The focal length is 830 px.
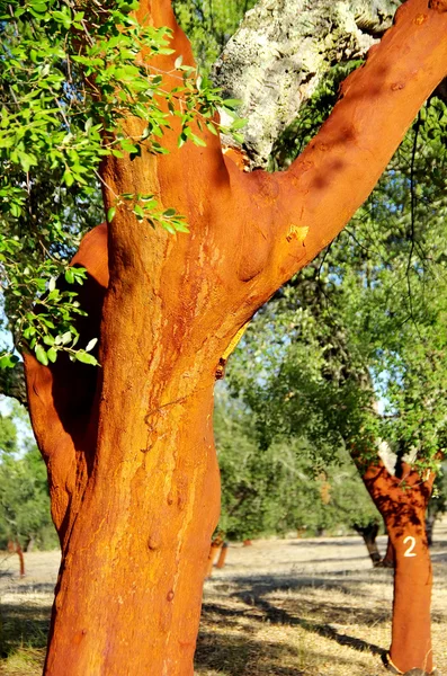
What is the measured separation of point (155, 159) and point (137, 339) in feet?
2.57

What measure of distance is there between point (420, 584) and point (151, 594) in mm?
7363

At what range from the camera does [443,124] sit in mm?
7145

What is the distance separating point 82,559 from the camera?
3592 millimetres

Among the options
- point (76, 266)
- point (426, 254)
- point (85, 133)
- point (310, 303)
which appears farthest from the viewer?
point (310, 303)

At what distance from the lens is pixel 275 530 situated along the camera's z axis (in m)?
37.1

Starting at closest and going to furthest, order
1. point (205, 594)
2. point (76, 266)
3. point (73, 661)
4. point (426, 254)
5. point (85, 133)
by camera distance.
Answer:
point (85, 133) → point (73, 661) → point (76, 266) → point (426, 254) → point (205, 594)

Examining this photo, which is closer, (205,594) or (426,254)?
(426,254)

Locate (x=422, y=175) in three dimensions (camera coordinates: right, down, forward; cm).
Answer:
(206, -168, 855)

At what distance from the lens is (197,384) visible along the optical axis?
3752 mm

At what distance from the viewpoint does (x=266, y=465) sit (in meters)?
24.7

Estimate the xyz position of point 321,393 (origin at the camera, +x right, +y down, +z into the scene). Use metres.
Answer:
(1.24, 0.71, 10.51)

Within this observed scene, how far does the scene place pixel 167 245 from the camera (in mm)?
3531

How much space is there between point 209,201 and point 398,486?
307 inches

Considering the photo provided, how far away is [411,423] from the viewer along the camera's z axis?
30.3 feet

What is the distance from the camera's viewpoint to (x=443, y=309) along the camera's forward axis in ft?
32.7

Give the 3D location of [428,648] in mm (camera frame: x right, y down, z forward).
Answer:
(2475, 3746, 9992)

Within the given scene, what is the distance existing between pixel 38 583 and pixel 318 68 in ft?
61.5

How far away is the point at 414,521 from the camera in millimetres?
10484

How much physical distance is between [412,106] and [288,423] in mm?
7776

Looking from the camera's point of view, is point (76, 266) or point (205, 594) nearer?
point (76, 266)

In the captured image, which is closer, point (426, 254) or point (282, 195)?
point (282, 195)

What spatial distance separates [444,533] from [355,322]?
39325mm
